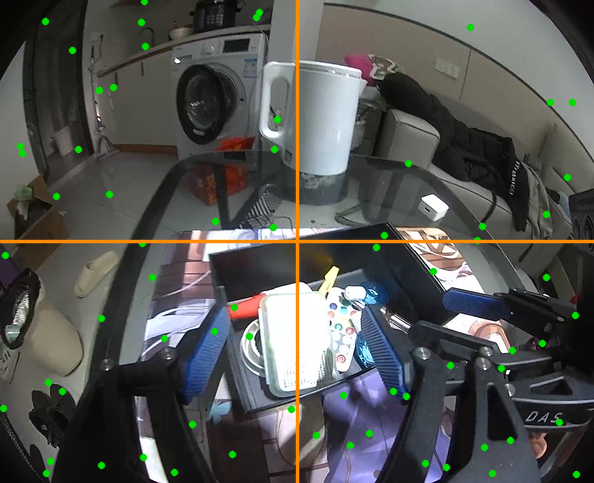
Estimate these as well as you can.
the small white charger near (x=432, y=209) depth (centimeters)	36
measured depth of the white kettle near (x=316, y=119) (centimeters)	36
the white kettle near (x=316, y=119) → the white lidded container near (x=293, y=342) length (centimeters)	37
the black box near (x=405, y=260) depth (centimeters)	20
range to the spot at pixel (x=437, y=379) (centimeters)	5
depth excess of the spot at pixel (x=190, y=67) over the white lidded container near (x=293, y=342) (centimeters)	66
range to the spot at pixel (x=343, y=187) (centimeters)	41
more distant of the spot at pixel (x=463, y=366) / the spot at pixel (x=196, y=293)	spot at pixel (x=196, y=293)
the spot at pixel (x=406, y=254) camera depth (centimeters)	20
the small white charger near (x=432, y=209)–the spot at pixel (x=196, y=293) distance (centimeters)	40
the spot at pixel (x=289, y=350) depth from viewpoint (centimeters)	15
